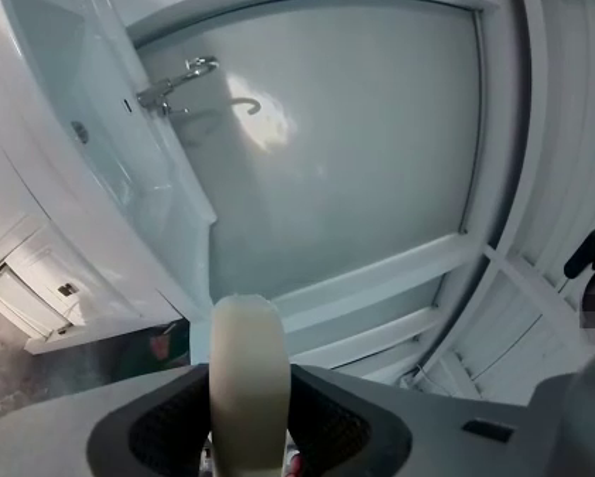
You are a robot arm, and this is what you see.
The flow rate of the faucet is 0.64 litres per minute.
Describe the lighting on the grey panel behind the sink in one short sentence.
The panel is dimly and softly lit, with a bright glare spot near the faucet.
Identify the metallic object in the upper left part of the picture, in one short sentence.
It is a chrome faucet mounted on a white sink.
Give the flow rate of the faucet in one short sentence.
The faucet's flow rate is 0.64 litres per minute.
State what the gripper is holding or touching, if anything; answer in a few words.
A smooth, rounded cream-coloured object.
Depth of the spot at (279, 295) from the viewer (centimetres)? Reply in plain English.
About 145.1 centimeters from the camera.
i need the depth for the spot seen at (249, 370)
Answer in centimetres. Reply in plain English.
Maybe 8.2 centimeters.
